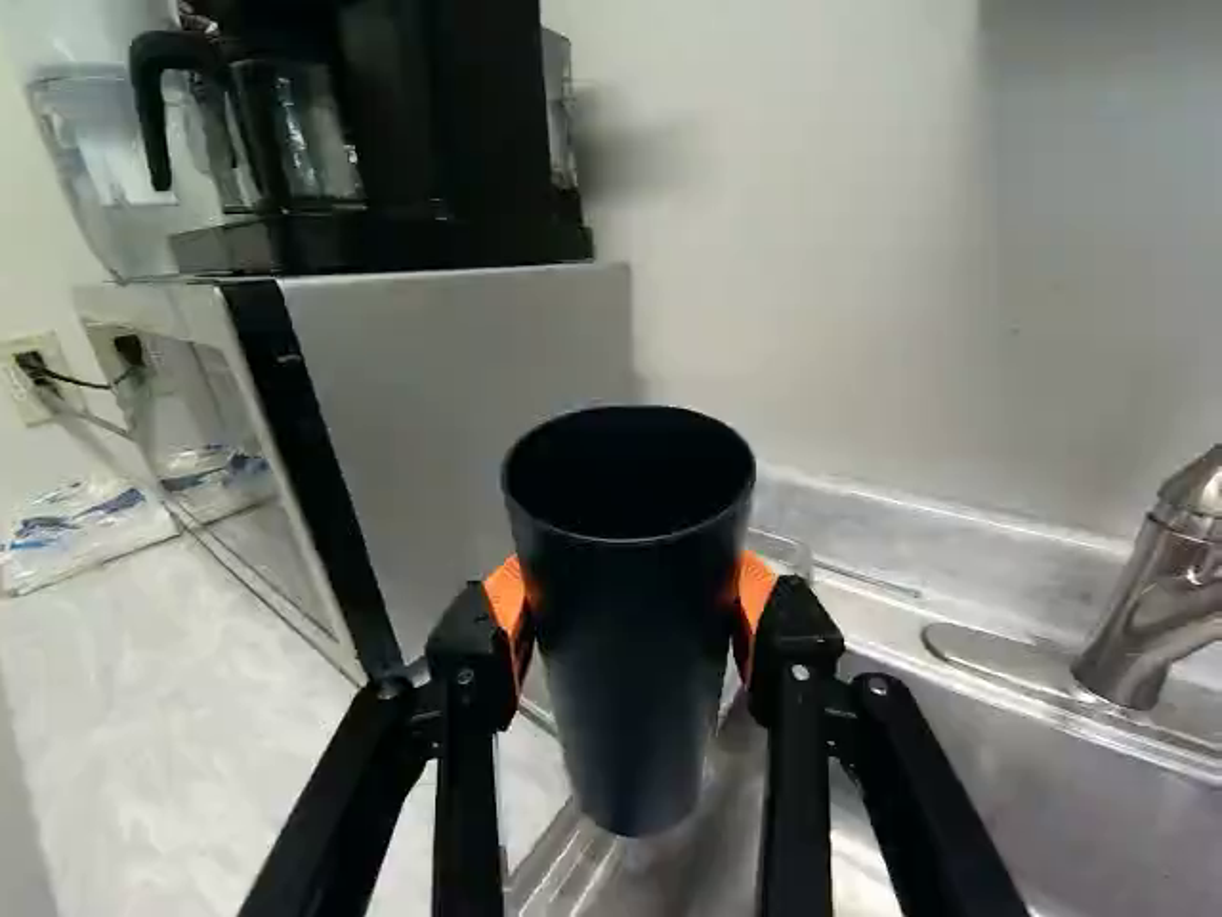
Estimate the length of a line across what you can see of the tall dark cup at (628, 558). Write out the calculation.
Physical size ≈ 16.6 cm
Edge pixels: (628, 407), (628, 835)
Size in the image = 835 - 407 = 428 px
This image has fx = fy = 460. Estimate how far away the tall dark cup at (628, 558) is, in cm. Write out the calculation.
Depth = focal length × physical size / size in the image = 460 × 16.6 / 428 = 17.8 cm
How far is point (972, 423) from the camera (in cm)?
42.9
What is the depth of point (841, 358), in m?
0.471
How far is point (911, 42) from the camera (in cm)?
35.2
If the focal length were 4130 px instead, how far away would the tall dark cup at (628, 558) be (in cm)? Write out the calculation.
Depth = focal length × physical size / size in the image = 4130 × 16.6 / 428 = 160.2 cm
